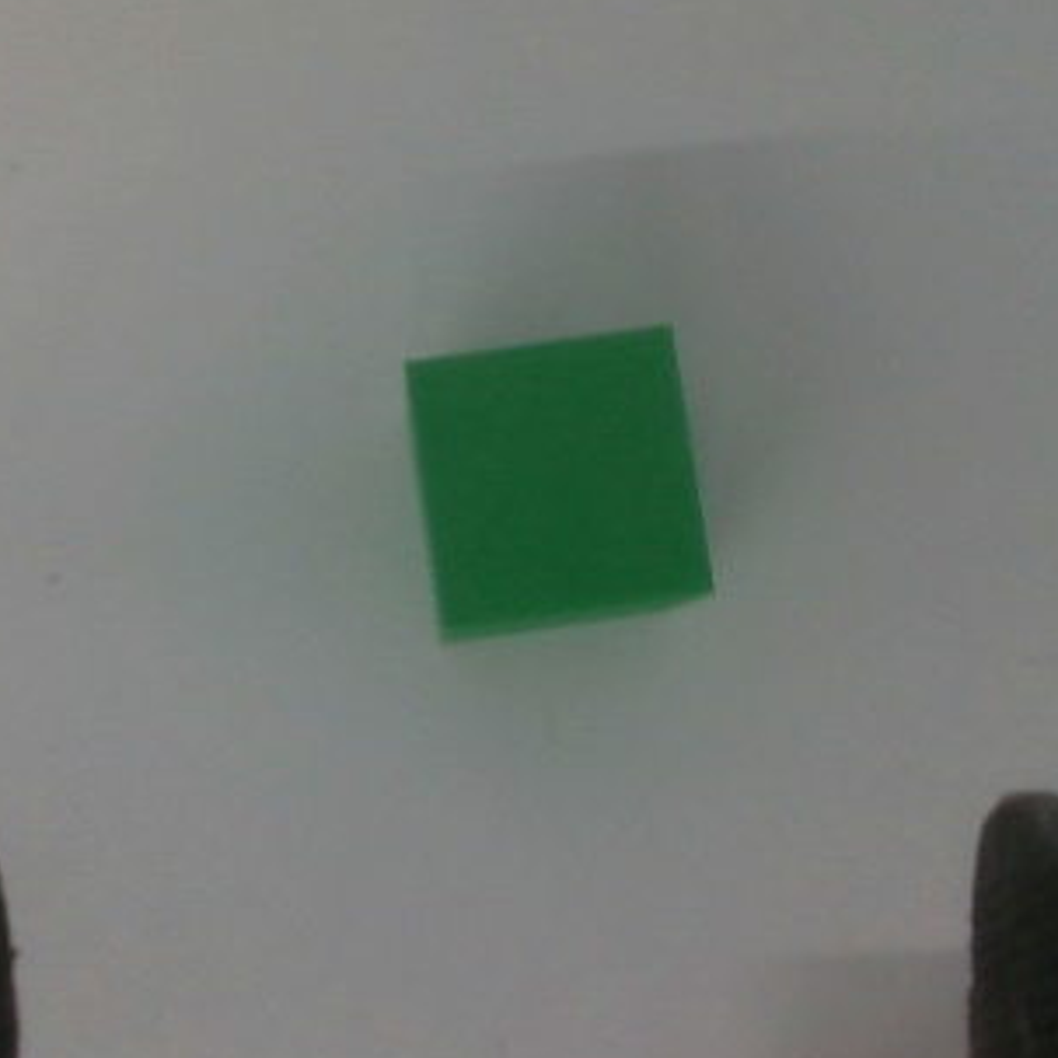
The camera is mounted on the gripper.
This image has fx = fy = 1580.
[request] 6.6 cm wide hole, the green cube at (546, 420) pass or not
Format: JSON
[reply] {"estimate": true}
